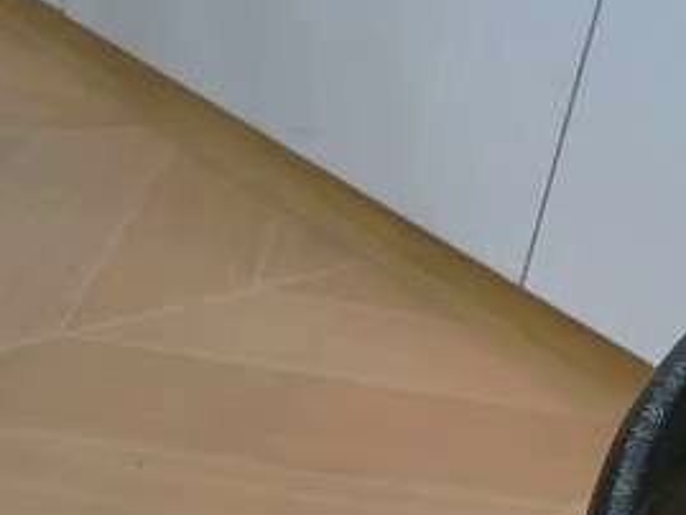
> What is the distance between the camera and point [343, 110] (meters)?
I'd say 1.08 m.
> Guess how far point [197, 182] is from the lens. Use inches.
I'd estimate 48 in.
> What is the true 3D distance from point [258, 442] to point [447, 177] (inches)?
They're about 13 in apart.
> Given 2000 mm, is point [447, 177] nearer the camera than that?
Yep
